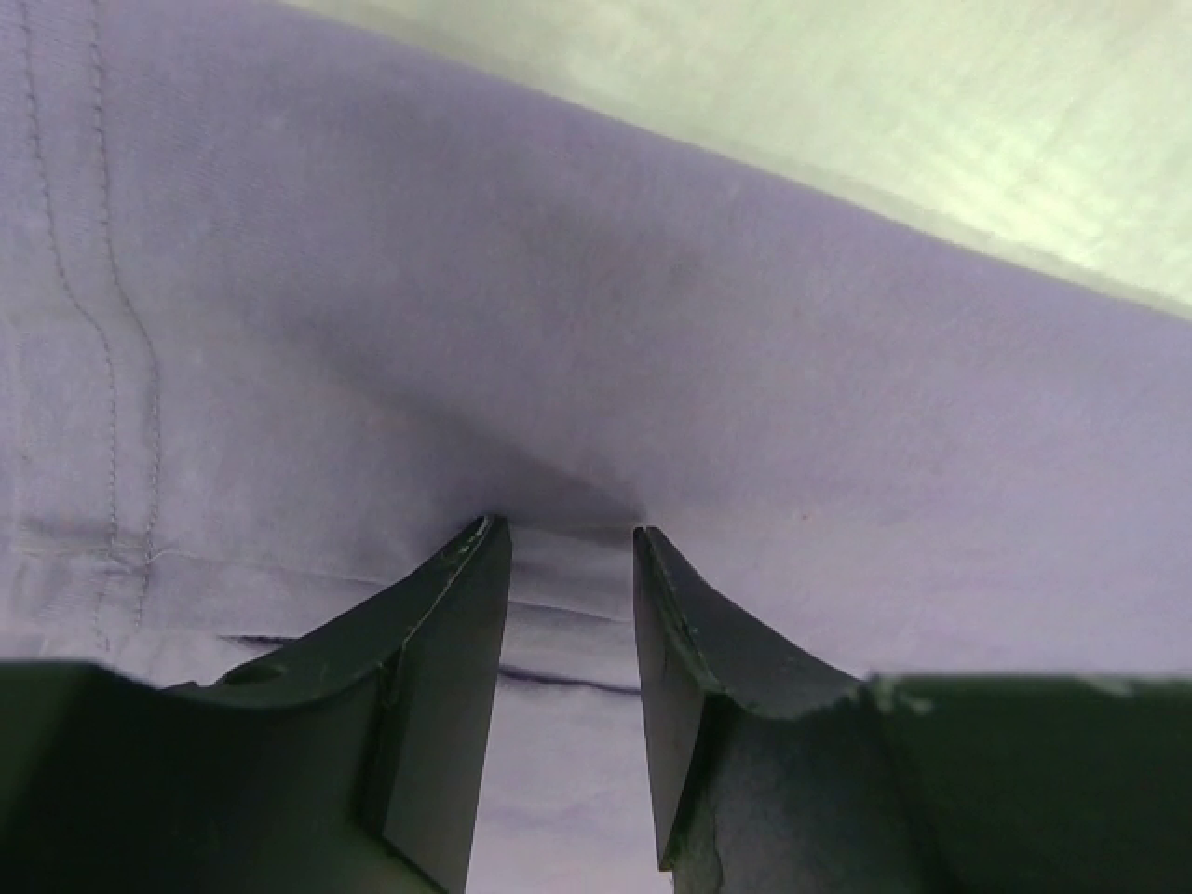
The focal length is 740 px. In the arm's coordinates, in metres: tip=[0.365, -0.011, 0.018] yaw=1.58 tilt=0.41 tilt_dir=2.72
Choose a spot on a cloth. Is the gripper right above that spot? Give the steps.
Cloth: at (345, 293)
Spot straight below the gripper: (563, 521)
Offset right in the picture ≈ -0.037 m
Offset up in the picture ≈ 0.051 m
Picture right, in the arm's axes = (cos(yaw), sin(yaw)) = (cos(1.58), sin(1.58)) = (-0.009, 1.000)
Picture up, in the arm's axes = (-sin(yaw), cos(yaw)) = (-1.000, -0.009)
Move = offset right × picture right + offset up × picture up = -0.037 × (-0.009, 1.000) + 0.051 × (-1.000, -0.009) = (-0.051, -0.037) m
Goal = tip + move = (0.365, -0.011) + (-0.051, -0.037) = (0.314, -0.048) m
Length of the move = √((-0.051)² + (-0.037)²) = 0.063 m
Lined up (within 0.02 m)? 0.063 ≥ 0.02, so no
